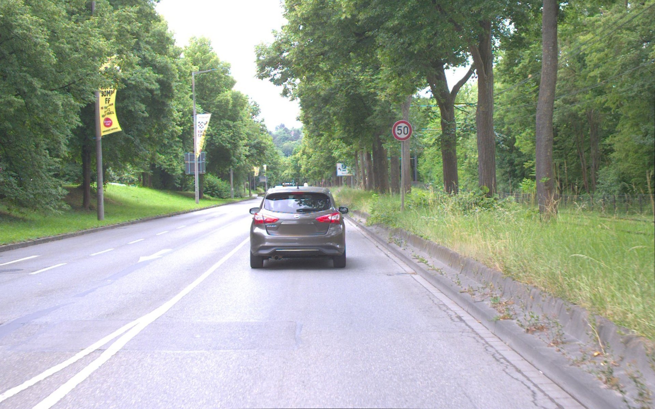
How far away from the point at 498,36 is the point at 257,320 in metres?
17.2

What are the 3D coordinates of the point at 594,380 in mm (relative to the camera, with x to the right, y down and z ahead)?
(1961, 1304, 8512)

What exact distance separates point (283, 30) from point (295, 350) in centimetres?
2927

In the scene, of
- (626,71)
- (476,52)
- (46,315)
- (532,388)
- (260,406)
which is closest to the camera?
(260,406)

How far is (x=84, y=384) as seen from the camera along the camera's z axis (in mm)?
8985

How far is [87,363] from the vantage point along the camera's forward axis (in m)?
10.2

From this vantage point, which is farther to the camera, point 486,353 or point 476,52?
point 476,52

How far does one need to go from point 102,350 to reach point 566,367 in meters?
4.33

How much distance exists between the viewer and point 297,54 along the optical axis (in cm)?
3920

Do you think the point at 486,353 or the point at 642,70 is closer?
the point at 486,353

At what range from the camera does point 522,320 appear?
39.1 ft

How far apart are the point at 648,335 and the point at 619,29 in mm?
48151

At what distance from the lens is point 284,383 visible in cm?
903

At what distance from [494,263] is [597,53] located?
46153 millimetres

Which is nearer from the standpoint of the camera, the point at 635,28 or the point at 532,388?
the point at 532,388

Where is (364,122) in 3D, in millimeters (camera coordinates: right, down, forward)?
(2393, -4785, 71866)

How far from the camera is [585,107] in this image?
7240cm

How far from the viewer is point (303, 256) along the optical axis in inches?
803

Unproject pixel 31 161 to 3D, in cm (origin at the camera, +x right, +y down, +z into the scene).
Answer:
(-1208, -158, 4800)

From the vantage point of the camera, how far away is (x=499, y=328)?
40.3ft

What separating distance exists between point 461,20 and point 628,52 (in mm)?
30139

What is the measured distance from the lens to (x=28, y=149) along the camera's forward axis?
154 ft

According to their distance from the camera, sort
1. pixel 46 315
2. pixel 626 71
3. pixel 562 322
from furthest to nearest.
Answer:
pixel 626 71 → pixel 46 315 → pixel 562 322
